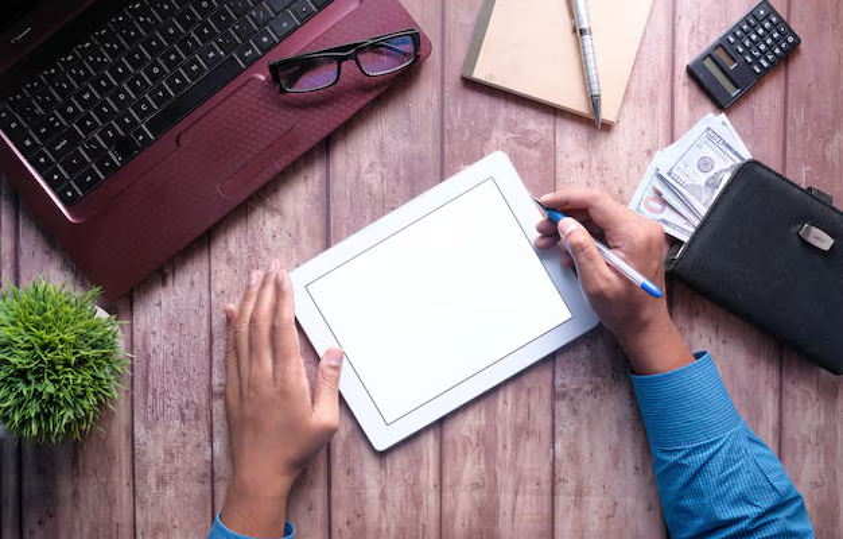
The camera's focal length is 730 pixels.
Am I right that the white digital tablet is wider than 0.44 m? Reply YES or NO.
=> NO
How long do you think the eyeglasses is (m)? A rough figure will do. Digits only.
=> 0.14
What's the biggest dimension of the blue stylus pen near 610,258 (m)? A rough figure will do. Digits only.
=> 0.14
